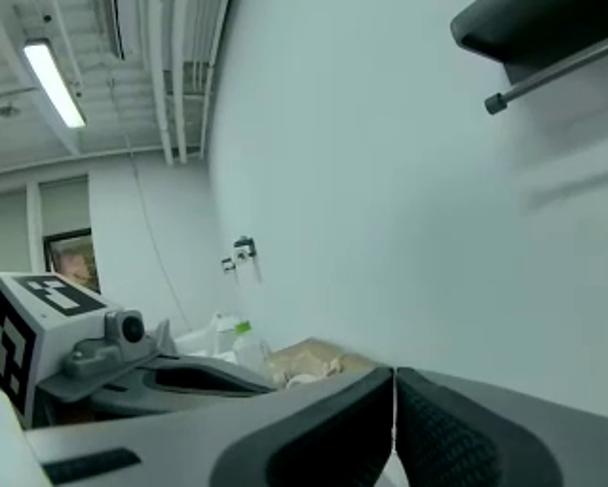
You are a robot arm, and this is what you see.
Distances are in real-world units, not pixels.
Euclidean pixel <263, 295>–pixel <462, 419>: 1.8 metres.
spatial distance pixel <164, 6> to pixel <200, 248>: 2.7 metres.
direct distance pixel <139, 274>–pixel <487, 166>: 3.9 metres.
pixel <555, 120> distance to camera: 0.2 metres.
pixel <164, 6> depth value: 1.5 metres.
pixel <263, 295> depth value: 1.8 metres.
